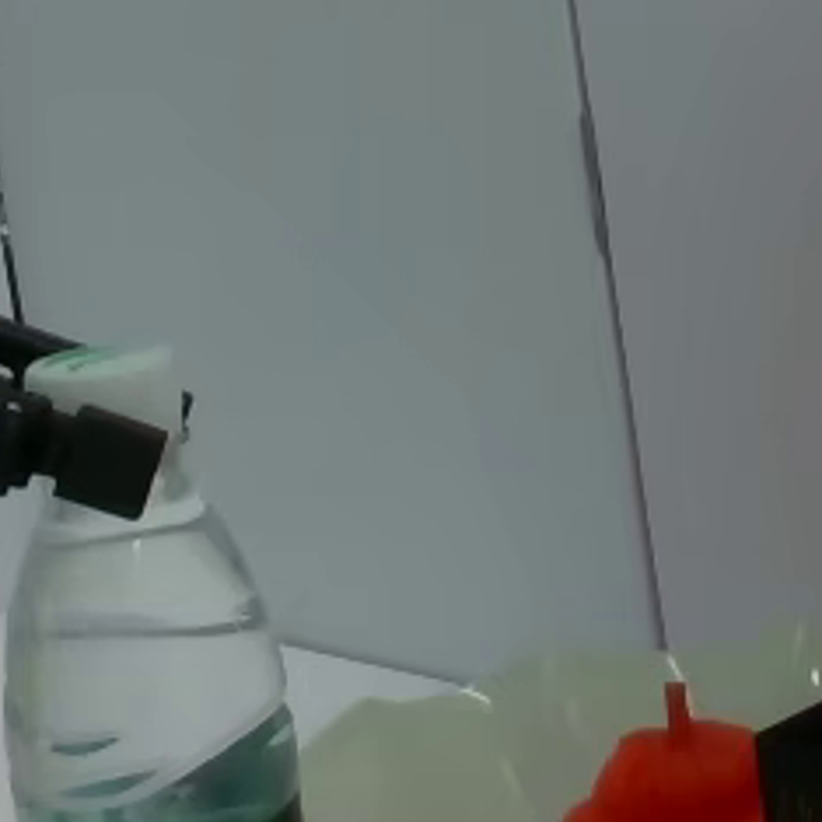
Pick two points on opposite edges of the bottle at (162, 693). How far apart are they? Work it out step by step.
Actual size ≈ 6.0 cm
Edges: (5, 712), (283, 679)
Size in the image = √((283 − 5)² + (712 − 679)²) = 280 px
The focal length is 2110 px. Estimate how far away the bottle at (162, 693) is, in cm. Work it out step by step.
Distance = focal length × actual size / size in the image = 2110 × 6.0 / 280 = 45.2 cm
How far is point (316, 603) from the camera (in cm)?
88.4
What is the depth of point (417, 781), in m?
0.588
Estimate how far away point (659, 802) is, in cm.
49.4
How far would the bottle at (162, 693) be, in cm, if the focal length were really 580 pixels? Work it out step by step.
Distance = focal length × actual size / size in the image = 580 × 6.0 / 280 = 12.4 cm
